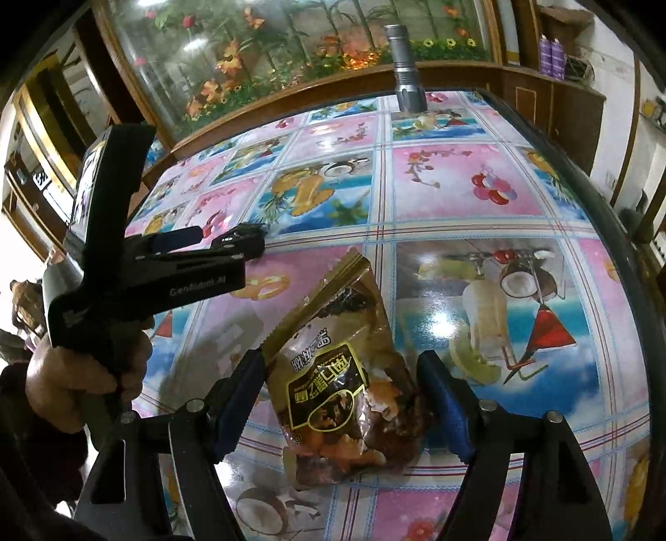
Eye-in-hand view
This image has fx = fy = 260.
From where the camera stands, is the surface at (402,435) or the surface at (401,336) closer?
The surface at (402,435)
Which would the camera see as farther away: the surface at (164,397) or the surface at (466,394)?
The surface at (164,397)
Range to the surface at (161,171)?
1.134 m
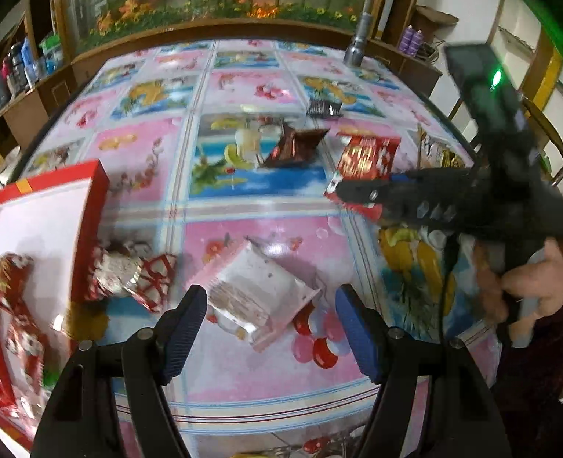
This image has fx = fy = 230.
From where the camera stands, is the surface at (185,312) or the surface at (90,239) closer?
The surface at (185,312)
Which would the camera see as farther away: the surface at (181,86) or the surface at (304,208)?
The surface at (181,86)
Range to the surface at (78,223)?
0.136 m
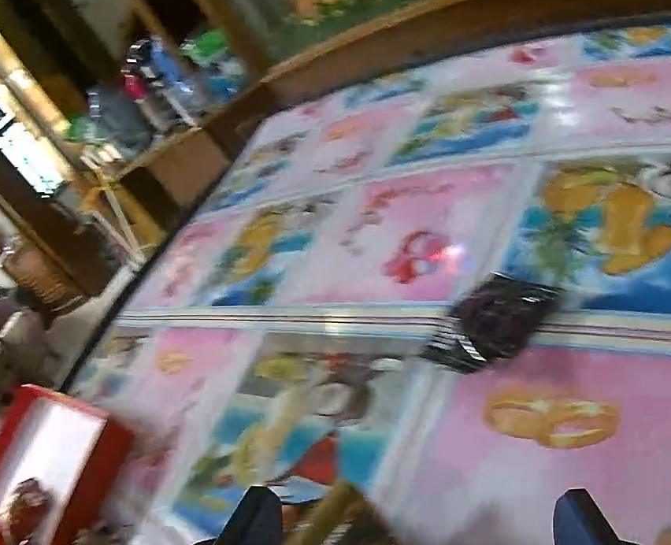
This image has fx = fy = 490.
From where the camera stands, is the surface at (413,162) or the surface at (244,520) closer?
The surface at (244,520)
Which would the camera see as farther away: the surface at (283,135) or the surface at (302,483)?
The surface at (283,135)
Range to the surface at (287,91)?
1.462 m
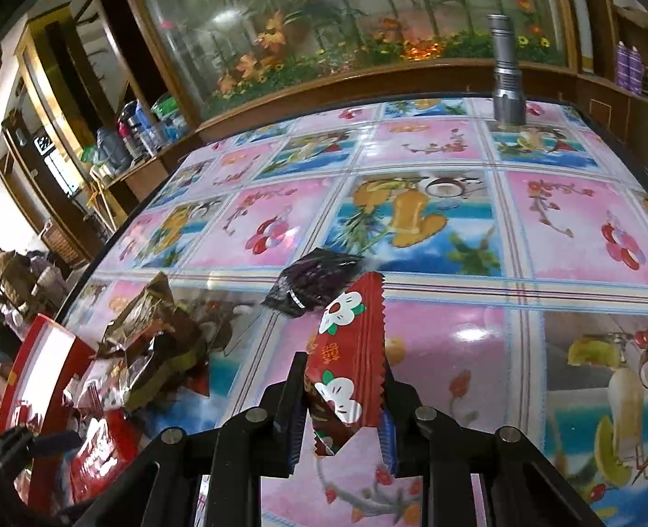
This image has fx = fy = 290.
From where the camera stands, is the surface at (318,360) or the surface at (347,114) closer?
The surface at (318,360)
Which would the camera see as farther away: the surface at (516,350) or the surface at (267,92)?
The surface at (267,92)
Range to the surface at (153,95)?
1.181 m
